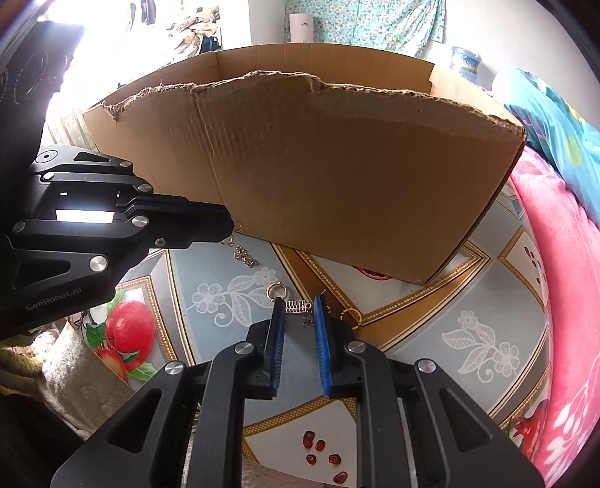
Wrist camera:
(1) Give a pixel on an open cardboard box, and its distance along the optical axis in mm.
Solution: column 338, row 169, 92 millimeters
(2) From the camera, how far is the spot at column 350, row 255?
Solution: 139 millimeters or so.
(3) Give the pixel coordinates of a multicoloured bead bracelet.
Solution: I'd need a view that shows the multicoloured bead bracelet, and this one doesn't.
(4) Estimate depth: the spot at column 117, row 183.
Solution: Roughly 86 millimeters from the viewpoint.
